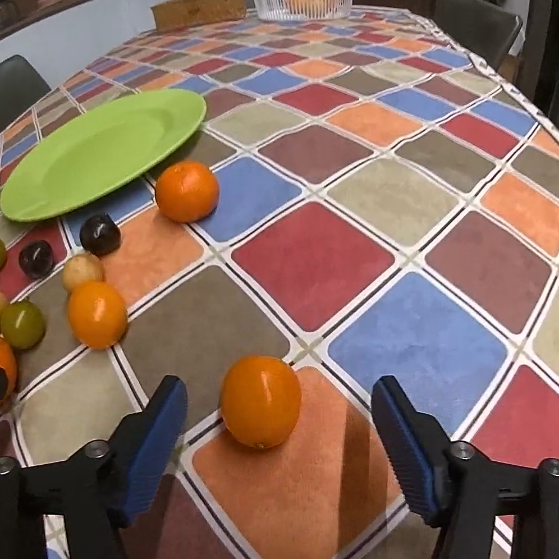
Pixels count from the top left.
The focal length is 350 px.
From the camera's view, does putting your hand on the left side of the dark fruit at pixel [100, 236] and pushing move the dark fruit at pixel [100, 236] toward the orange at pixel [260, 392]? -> Yes.
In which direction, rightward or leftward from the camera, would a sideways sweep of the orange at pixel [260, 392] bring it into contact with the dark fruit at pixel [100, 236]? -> Leftward.
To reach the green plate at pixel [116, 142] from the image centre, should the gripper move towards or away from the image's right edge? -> Away from.
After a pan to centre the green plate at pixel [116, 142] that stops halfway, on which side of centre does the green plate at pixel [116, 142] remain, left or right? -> Left.
